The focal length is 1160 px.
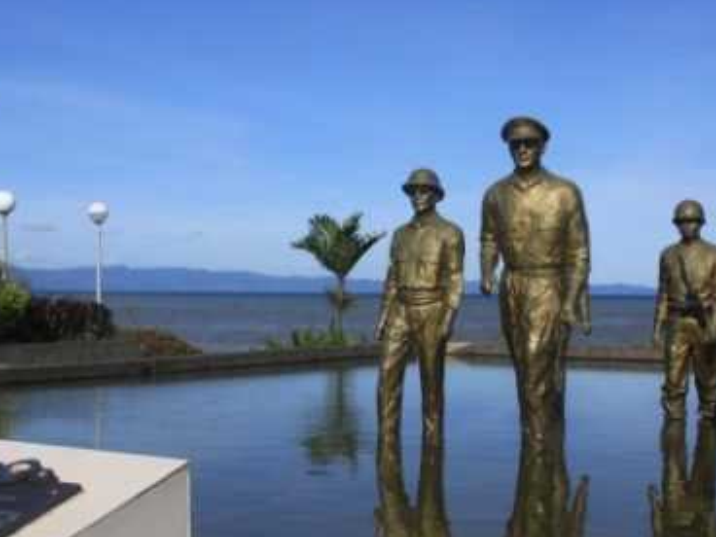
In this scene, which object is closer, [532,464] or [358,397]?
[532,464]

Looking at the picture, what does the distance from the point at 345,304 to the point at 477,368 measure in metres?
9.26

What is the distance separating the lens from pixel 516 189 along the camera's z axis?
946 centimetres

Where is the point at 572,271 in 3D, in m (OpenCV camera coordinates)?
(1.76, 0.03, 9.46)

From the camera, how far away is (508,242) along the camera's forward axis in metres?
9.54

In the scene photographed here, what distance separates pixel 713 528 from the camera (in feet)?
21.9

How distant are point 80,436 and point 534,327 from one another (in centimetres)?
447

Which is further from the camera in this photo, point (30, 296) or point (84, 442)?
point (30, 296)

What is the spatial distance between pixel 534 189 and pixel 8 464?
19.6 ft

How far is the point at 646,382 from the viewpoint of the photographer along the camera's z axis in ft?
60.4

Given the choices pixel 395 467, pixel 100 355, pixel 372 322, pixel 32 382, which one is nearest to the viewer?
pixel 395 467

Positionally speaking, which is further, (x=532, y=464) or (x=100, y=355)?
(x=100, y=355)

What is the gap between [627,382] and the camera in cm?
1847

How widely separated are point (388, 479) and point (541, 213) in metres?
2.52

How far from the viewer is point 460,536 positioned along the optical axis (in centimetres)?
645

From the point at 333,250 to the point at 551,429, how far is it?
20659 mm

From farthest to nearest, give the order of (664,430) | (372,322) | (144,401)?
(372,322), (144,401), (664,430)

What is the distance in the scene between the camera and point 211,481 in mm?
8371

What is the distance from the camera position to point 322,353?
23924 millimetres

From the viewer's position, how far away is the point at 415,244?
10.0 metres

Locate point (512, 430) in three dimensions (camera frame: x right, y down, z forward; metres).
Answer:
(1.57, 1.65, 11.69)

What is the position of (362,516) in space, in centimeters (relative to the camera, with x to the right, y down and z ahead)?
(3, 153, 707)

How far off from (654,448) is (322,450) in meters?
3.01
